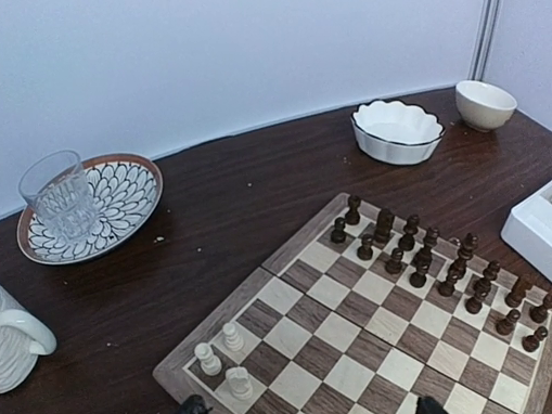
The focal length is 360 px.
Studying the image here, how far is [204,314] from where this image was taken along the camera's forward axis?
338 mm

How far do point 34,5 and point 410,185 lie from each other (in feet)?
1.85

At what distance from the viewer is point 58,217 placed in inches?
14.73

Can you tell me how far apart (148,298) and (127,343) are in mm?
54

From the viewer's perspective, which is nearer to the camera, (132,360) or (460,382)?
(460,382)

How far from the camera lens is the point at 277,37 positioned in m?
0.55

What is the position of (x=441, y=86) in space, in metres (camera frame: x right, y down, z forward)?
(0.383, -0.289, 0.765)

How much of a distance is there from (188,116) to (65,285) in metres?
0.32

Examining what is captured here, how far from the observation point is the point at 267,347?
282 mm

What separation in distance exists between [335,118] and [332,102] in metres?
0.07

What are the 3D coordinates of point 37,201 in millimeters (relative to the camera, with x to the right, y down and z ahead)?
(-265, -10, 347)

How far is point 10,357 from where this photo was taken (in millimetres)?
261

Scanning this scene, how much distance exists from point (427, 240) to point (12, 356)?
40.7 centimetres

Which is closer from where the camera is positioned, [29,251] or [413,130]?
[29,251]

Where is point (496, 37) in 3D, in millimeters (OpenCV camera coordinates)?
(511, -415, 696)

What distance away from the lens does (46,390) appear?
275 millimetres

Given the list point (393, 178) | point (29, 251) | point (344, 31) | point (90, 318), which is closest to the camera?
point (90, 318)

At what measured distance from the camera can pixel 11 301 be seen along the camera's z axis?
0.937ft

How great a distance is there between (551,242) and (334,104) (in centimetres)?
46.5

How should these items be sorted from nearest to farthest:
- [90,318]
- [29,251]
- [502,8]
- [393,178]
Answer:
[90,318]
[29,251]
[393,178]
[502,8]

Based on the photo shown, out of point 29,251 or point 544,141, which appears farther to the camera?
point 544,141

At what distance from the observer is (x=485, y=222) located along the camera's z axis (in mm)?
407

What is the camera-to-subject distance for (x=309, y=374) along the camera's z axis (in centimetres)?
26.2
